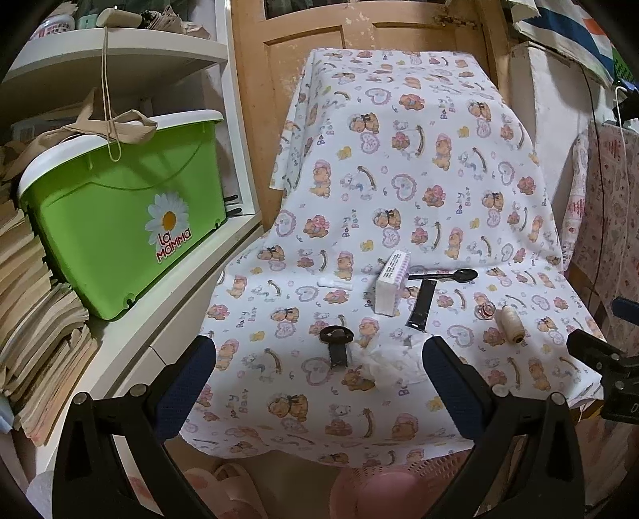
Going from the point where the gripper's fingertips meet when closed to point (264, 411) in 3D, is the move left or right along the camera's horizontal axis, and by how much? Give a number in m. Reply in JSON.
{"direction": "left", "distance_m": 0.050}

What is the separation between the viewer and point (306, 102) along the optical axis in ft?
1.371

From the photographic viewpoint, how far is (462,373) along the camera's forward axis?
0.237 ft

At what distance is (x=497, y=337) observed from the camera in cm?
22.5

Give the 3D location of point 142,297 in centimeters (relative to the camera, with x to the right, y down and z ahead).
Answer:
(-30.1, 5.4, 34.2)

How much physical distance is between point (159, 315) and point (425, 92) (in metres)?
0.505

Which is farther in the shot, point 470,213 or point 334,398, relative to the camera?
point 470,213

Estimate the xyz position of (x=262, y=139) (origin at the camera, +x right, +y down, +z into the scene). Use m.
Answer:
(-0.139, -0.315, 0.544)

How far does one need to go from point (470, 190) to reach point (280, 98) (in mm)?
519

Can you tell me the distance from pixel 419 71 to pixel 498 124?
0.172 meters

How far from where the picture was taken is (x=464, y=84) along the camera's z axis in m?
0.271

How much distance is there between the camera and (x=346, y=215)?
1.056ft

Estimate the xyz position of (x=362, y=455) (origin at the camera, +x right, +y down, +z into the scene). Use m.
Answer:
(0.054, 0.230, 0.231)

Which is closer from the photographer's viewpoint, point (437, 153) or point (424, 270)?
point (437, 153)

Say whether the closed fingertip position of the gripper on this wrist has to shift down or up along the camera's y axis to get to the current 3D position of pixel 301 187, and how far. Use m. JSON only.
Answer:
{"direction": "up", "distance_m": 0.134}

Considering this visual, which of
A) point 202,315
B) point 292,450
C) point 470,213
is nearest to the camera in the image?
point 292,450

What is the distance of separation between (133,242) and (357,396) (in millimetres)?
380

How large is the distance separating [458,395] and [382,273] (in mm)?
214

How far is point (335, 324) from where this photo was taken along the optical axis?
290 millimetres

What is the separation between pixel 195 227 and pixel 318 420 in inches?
17.07

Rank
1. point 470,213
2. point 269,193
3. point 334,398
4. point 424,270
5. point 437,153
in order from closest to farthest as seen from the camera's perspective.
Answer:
point 334,398 < point 437,153 < point 470,213 < point 424,270 < point 269,193

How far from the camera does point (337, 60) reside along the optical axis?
34.2 centimetres

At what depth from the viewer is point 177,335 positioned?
1.173 ft

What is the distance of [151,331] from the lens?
0.984ft

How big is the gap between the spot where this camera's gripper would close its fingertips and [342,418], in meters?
0.116

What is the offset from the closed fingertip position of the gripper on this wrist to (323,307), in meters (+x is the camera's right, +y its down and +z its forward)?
(0.008, 0.019, 0.188)
